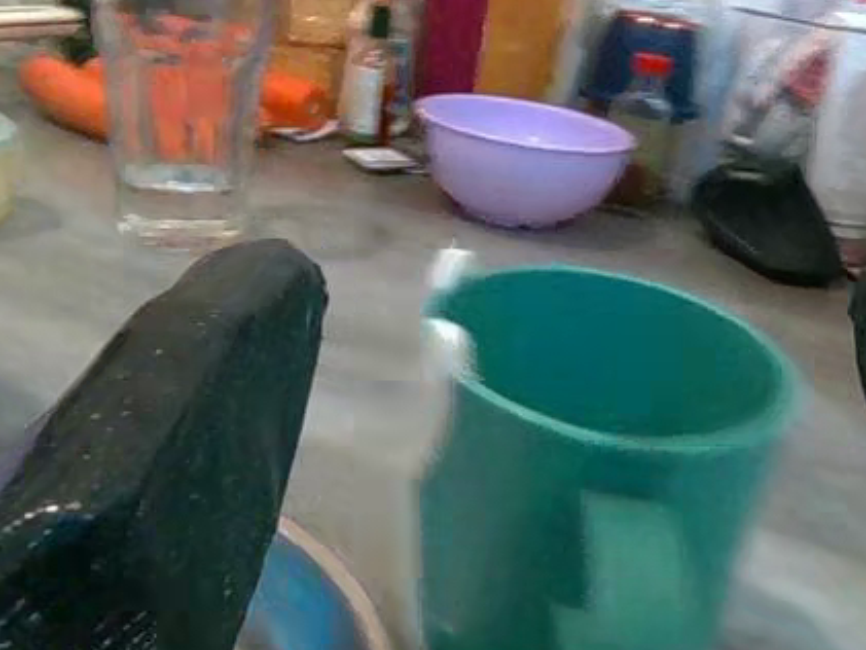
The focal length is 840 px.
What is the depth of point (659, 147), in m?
0.587
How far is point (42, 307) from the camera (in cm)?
33.1
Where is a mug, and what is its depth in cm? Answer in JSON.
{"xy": [603, 507], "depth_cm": 14.6}
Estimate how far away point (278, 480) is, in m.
0.085
